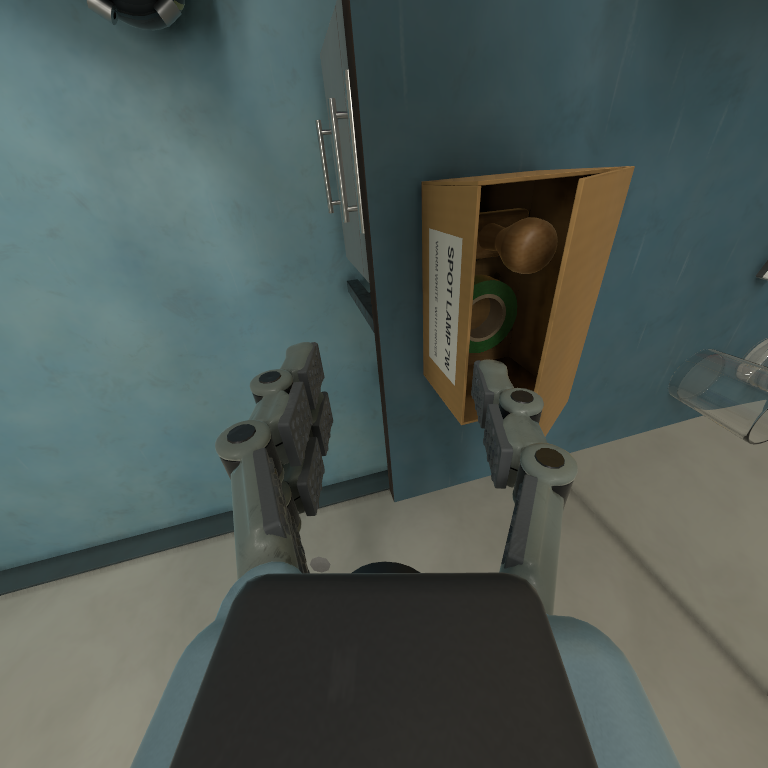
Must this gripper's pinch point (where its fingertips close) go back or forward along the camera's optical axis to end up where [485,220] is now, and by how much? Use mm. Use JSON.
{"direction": "forward", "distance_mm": 83}

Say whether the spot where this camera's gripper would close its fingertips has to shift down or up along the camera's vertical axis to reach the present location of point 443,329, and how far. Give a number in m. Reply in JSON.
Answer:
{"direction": "up", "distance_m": 0.042}

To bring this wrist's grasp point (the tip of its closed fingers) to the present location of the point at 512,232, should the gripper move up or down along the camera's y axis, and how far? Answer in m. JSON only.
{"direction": "up", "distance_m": 0.091}

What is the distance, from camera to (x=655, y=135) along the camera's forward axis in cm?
24.9

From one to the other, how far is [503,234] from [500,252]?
0.43 inches

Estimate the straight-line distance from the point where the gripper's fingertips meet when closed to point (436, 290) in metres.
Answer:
0.12

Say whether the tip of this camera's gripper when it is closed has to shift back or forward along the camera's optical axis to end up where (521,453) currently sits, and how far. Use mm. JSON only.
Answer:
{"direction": "back", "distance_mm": 49}

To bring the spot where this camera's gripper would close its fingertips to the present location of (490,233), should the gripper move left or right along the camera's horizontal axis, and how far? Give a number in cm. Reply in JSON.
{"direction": "right", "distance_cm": 6.6}

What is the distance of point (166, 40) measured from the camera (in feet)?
2.16

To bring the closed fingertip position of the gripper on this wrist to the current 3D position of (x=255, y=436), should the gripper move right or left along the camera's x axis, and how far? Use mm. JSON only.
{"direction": "left", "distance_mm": 42}

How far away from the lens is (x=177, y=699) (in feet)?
0.14

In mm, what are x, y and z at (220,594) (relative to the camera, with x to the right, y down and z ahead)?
(-544, 701, 1086)

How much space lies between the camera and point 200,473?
3.990ft

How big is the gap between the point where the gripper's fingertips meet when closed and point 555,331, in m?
0.08

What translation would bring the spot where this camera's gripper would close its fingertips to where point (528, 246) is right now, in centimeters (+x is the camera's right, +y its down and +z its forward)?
(7.6, -8.1, 4.1)

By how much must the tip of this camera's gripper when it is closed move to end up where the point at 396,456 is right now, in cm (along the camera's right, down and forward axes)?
(0.7, 7.6, 20.7)

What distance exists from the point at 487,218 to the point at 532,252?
2.33 inches

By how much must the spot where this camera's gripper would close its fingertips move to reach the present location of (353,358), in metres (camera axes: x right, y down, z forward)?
(-0.113, -0.092, 0.994)

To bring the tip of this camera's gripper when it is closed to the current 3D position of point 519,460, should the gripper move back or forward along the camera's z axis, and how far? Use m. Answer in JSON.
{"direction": "back", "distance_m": 0.045}
